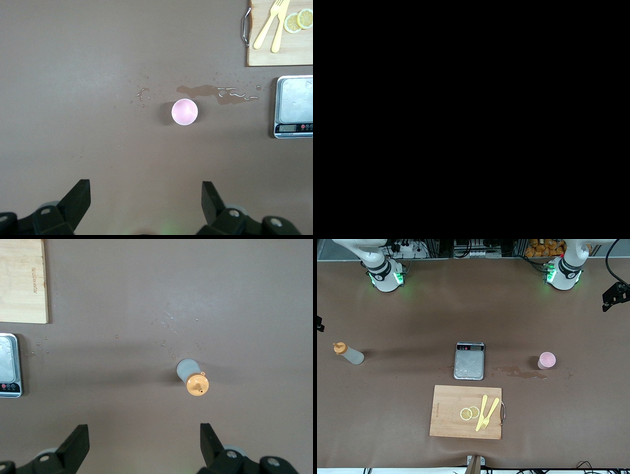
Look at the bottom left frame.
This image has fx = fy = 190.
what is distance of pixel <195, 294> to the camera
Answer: ~22in
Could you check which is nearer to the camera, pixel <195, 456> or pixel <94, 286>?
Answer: pixel <94, 286>
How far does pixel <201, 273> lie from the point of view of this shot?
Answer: ~22in
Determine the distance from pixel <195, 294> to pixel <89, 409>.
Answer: ~20in
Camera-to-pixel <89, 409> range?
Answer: ~25in
